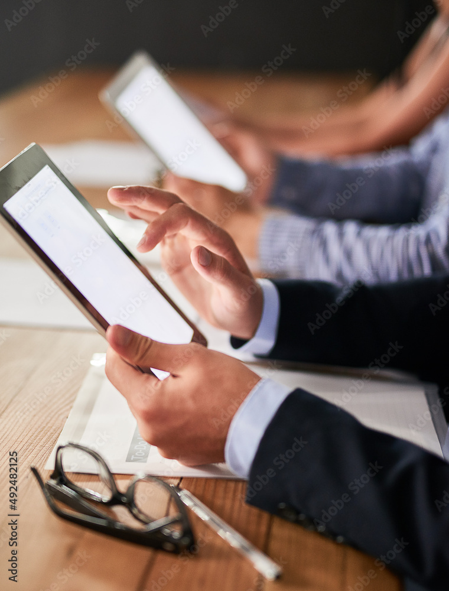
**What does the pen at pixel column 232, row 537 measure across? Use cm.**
approx. 1.0 centimeters

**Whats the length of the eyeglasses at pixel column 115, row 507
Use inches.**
approx. 5.0 inches

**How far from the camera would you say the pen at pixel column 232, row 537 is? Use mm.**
approx. 605 millimeters

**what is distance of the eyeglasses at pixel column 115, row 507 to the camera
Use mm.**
approx. 625 millimeters

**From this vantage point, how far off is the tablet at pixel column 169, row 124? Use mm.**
approx. 1105 millimeters

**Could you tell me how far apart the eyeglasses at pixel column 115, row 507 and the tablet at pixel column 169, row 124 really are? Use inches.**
approx. 24.0 inches

